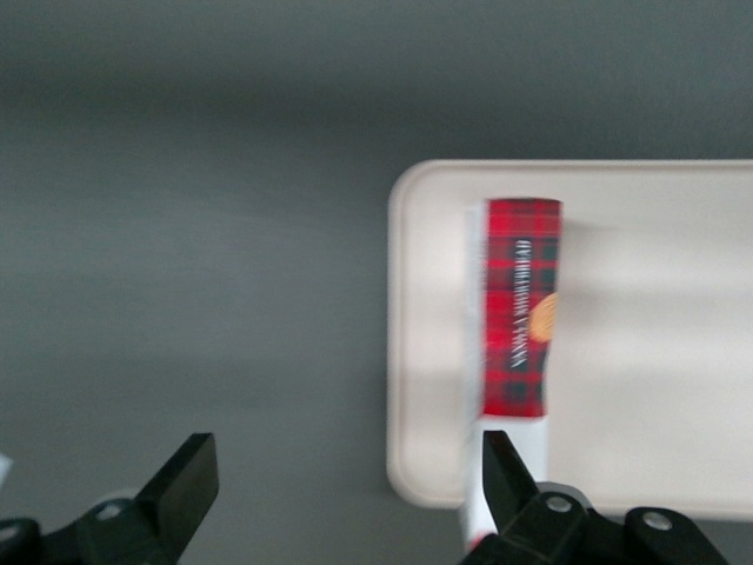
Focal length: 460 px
the plaid box located at x=521, y=313 depth along approach from the gripper tips (cm): 8.8
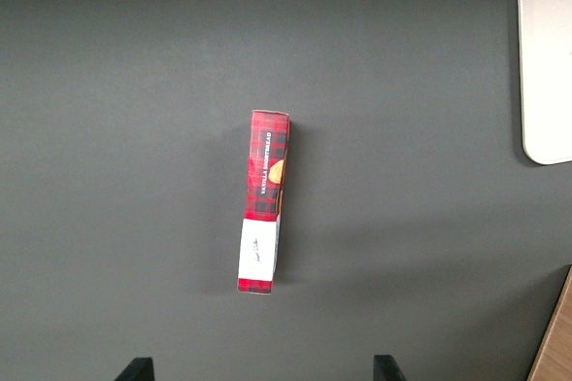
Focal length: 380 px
the box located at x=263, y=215 depth along approach from the gripper tips (cm): 28.2
